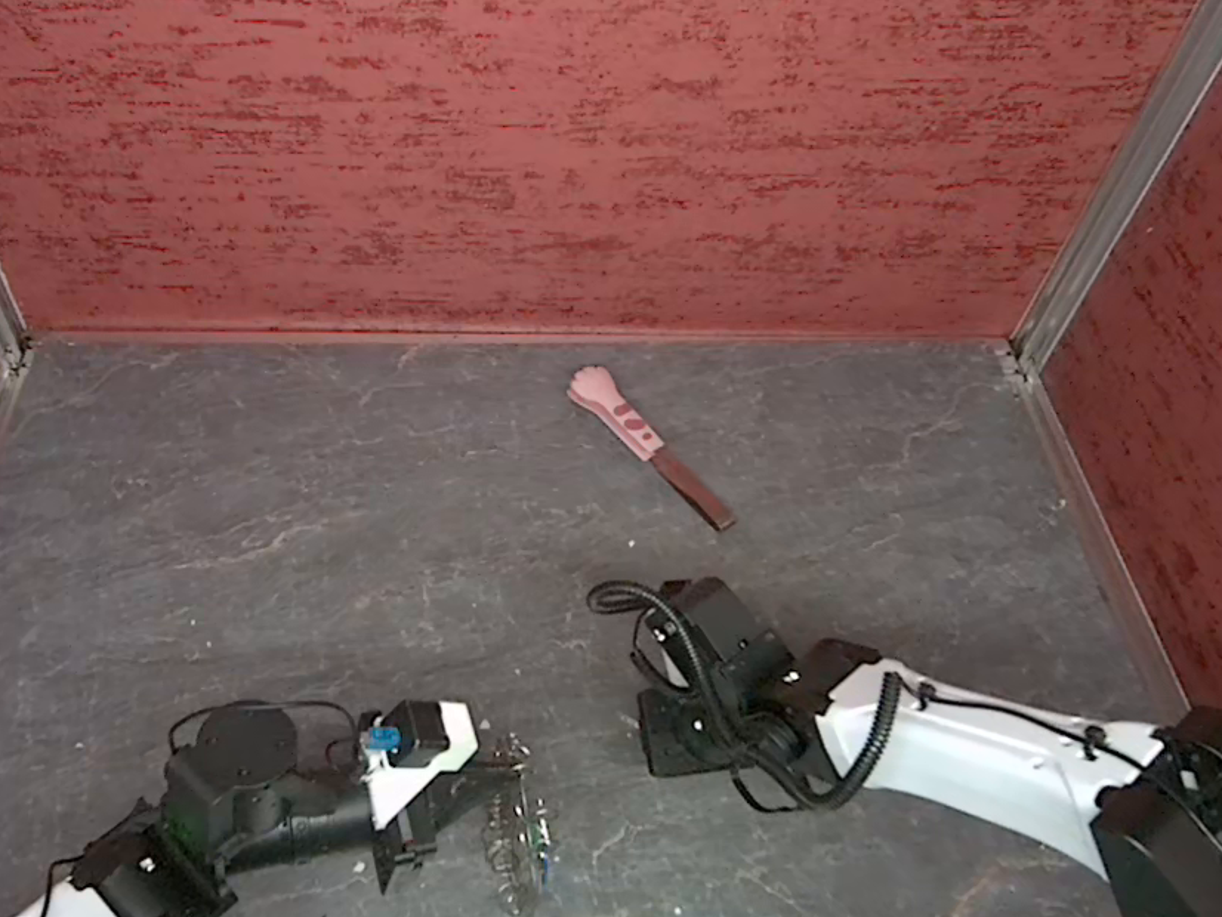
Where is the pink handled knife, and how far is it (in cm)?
(595, 388), 115.3 cm
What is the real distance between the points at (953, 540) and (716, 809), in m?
0.391
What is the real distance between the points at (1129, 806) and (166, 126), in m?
0.957
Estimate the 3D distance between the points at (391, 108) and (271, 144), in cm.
12.8
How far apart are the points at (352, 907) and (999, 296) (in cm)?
95.8
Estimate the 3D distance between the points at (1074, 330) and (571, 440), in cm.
59.2
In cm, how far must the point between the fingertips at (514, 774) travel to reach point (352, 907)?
21.9
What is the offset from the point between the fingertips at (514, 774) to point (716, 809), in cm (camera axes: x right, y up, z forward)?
17.5, -8.2, 16.9
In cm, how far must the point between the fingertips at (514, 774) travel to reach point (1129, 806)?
36.9
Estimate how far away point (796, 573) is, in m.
1.047
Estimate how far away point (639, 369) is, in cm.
121.9
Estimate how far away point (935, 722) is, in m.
0.574
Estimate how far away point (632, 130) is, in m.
1.057
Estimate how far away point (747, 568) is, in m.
1.056
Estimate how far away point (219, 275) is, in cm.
120.7
